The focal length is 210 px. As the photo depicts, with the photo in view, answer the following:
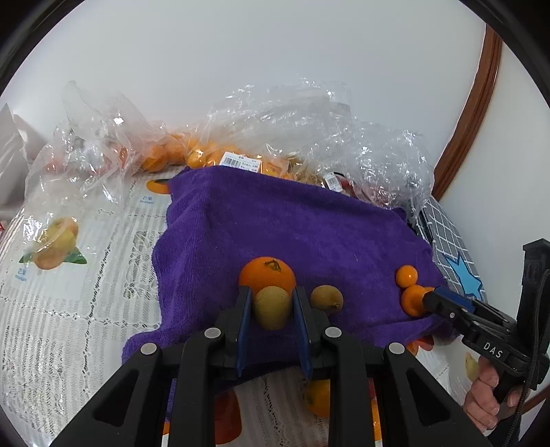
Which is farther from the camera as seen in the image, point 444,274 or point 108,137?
point 444,274

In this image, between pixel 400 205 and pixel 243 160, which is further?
pixel 400 205

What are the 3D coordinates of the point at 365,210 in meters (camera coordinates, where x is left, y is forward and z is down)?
(-0.151, 0.317, -0.044)

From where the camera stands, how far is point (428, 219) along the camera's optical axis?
346 millimetres

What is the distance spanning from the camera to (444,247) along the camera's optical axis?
1.156 ft

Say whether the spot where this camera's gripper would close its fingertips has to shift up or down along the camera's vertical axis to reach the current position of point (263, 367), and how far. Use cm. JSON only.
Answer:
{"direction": "down", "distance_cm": 4.9}

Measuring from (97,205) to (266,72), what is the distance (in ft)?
1.088

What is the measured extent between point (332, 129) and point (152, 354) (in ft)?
1.336

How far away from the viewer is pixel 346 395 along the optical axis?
0.047 m

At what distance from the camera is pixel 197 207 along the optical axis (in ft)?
0.575

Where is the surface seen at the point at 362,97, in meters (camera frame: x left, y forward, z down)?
(-0.193, 0.347, -0.299)

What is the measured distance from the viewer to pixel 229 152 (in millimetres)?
294

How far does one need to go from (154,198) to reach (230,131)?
16.3 centimetres

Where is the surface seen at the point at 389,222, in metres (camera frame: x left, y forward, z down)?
(-0.204, 0.327, -0.027)

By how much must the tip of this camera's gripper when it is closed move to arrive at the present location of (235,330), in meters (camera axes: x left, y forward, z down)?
(0.015, -0.051, 0.003)

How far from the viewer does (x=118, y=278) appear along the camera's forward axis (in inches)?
5.28

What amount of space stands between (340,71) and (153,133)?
0.353m

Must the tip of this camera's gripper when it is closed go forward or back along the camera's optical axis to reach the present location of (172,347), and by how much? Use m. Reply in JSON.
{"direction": "back", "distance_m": 0.059}

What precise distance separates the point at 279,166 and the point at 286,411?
302 millimetres

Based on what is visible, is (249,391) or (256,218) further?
(256,218)

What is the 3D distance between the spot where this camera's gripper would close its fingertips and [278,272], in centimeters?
1.9

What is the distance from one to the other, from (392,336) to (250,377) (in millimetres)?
112

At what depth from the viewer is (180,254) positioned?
143 millimetres

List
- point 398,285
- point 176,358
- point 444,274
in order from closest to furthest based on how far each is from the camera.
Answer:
point 176,358
point 398,285
point 444,274

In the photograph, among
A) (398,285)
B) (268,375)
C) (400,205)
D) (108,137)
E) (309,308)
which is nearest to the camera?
(309,308)

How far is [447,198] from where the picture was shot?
0.525 meters

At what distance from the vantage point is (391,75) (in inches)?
12.14
